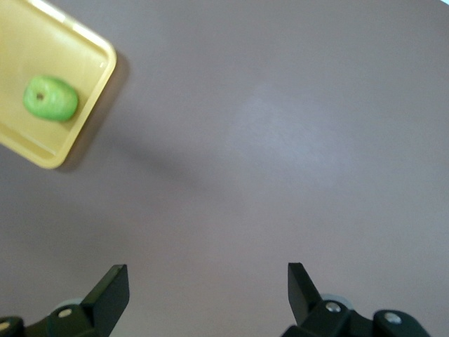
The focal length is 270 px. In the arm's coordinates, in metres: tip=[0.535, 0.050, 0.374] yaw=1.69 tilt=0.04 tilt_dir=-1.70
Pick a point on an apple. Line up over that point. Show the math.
Apple: pixel (50, 98)
Going straight down, the gripper lands at: (225, 179)
Offset right in the image ≈ -0.289 m
Offset up in the image ≈ 0.150 m
Image right, in the arm's axes = (cos(yaw), sin(yaw)) = (cos(1.69), sin(1.69)) = (-0.119, 0.993)
Image up, in the arm's axes = (-sin(yaw), cos(yaw)) = (-0.993, -0.119)
Move = offset right · image right + offset up · image up = -0.289 · (-0.119, 0.993) + 0.150 · (-0.993, -0.119) = (-0.115, -0.305) m
Goal = tip + move = (0.535, 0.050) + (-0.115, -0.305) = (0.420, -0.255) m
Length of the move = √((-0.115)² + (-0.305)²) = 0.326 m
Lined up to begin with (within 0.02 m)? 0.326 ≥ 0.02, so no
